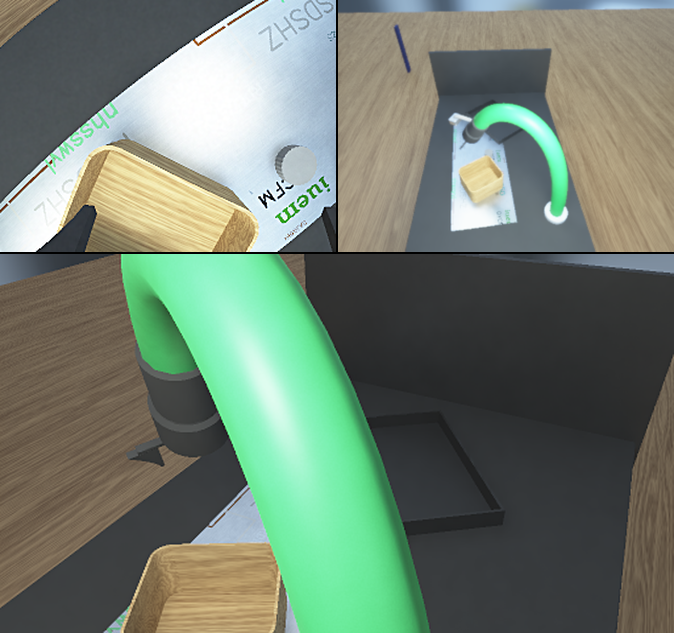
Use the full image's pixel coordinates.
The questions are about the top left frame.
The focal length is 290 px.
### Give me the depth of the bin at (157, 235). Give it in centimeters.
Approx. 30.6 centimeters

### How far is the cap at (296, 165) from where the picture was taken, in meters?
Approx. 0.284 meters

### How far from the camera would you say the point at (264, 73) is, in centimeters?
Approx. 30.5 centimeters

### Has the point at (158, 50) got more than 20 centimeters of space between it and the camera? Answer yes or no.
Yes

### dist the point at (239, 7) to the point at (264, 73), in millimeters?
Approx. 82 millimeters

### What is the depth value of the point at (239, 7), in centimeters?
Approx. 30.5 centimeters

